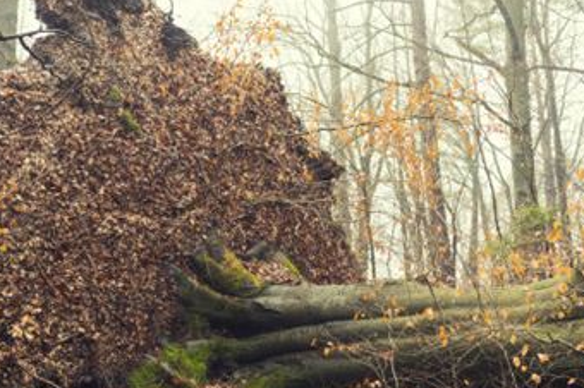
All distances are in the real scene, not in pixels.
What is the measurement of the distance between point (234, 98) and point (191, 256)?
263cm

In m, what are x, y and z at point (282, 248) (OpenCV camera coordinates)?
(-0.13, 0.79, 12.35)

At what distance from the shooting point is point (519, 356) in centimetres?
944

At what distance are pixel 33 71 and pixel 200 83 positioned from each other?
2352mm

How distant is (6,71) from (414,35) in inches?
428

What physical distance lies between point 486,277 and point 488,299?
1122mm

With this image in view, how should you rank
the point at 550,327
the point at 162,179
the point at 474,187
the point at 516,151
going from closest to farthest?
1. the point at 550,327
2. the point at 162,179
3. the point at 516,151
4. the point at 474,187

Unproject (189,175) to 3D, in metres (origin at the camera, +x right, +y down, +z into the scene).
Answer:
(-1.35, -0.24, 11.47)

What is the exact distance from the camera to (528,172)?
14.8 metres

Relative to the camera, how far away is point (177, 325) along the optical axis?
35.3ft

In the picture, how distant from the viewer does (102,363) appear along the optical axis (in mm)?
10148

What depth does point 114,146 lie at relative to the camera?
36.0ft

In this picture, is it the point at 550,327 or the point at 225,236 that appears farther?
the point at 225,236

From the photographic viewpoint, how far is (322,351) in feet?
33.7

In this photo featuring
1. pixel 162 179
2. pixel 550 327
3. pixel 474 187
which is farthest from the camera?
pixel 474 187

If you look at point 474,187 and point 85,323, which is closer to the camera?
point 85,323

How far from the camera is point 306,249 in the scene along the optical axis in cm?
1275

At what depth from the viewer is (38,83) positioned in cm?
1088

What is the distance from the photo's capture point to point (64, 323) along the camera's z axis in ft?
32.9

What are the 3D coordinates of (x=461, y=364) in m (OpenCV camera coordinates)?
(1.97, 1.99, 9.73)

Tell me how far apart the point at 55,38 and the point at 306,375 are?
565cm

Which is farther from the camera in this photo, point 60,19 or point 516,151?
point 516,151

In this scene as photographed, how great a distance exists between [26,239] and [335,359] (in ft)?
12.6
